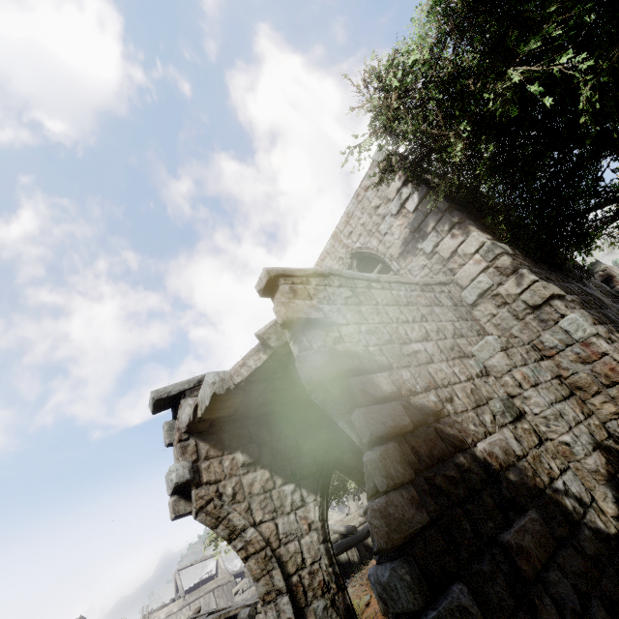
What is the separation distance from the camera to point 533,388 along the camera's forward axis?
16.4ft

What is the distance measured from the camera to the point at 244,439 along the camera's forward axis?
19.8ft

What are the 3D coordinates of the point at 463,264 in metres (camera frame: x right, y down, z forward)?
(3.59, -1.05, 7.20)

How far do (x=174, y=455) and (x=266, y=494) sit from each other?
180cm

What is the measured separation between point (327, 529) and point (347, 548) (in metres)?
15.6

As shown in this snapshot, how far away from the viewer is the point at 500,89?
4.95 meters

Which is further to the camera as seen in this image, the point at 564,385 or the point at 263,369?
the point at 564,385

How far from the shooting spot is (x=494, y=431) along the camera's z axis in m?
4.38

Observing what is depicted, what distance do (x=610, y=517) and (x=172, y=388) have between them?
709 cm

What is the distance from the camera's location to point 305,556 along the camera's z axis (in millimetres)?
5141

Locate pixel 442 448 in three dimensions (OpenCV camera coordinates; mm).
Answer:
(1605, 1676, 3736)

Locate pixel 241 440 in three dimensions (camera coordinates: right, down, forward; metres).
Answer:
(-1.32, 2.54, 6.01)

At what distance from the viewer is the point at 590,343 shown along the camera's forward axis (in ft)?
17.6

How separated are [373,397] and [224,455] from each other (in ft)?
11.4

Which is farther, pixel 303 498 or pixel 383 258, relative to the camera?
pixel 383 258

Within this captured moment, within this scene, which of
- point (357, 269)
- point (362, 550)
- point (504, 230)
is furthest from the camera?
point (362, 550)

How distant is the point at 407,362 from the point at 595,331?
3508mm

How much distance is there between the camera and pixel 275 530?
5.21 metres

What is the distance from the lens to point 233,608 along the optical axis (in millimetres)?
8891

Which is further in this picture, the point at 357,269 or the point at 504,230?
the point at 357,269

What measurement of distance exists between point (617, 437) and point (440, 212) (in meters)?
5.50

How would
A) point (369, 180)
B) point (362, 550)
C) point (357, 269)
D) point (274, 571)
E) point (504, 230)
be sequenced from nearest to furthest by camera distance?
1. point (274, 571)
2. point (504, 230)
3. point (369, 180)
4. point (357, 269)
5. point (362, 550)

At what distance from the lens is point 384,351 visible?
4562mm
